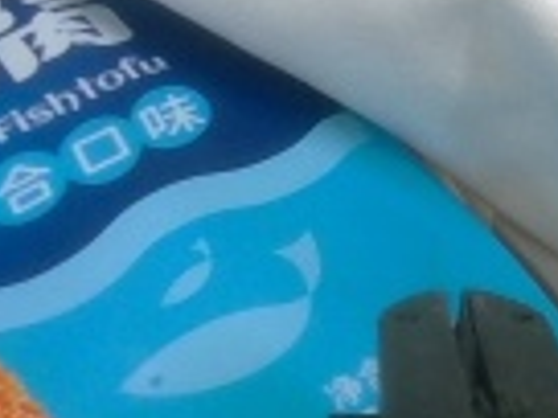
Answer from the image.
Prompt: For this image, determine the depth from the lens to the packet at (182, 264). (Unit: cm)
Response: around 16 cm

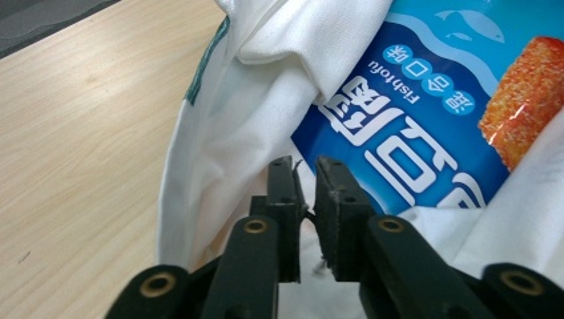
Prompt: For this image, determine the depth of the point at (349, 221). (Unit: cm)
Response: around 8 cm

